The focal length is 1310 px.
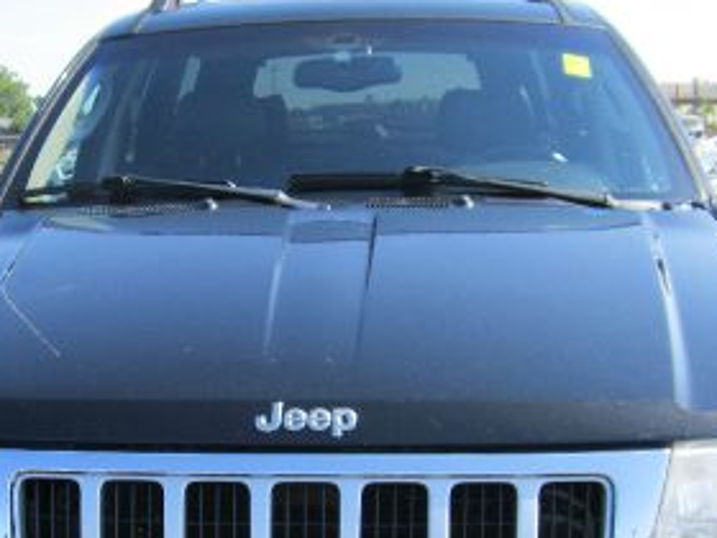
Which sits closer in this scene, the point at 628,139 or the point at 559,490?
the point at 559,490

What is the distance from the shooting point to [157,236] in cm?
280

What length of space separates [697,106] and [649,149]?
21697mm

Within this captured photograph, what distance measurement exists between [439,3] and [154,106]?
0.89m

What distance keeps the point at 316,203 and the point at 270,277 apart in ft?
1.99

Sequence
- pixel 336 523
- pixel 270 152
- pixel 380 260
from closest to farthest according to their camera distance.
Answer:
1. pixel 336 523
2. pixel 380 260
3. pixel 270 152

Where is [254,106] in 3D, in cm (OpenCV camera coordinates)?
(-28, -43, 352)

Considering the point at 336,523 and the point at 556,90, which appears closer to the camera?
the point at 336,523

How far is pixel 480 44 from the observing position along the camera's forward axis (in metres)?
3.68

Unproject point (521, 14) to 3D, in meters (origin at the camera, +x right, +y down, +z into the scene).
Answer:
(0.45, -0.71, 3.81)

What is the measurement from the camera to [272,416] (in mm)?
2009

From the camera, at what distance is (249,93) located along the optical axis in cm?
356

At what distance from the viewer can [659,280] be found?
2528mm

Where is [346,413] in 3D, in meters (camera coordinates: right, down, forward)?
(-0.02, 0.22, 2.00)

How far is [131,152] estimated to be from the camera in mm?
3469

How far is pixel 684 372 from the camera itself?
217 centimetres

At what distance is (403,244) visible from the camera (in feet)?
8.78

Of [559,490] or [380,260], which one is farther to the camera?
[380,260]

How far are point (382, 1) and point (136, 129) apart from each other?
86 cm

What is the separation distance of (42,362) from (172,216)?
2.77 ft

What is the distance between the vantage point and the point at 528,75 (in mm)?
3581

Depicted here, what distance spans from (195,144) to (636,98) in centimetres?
116

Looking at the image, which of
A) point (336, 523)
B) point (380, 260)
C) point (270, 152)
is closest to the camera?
point (336, 523)
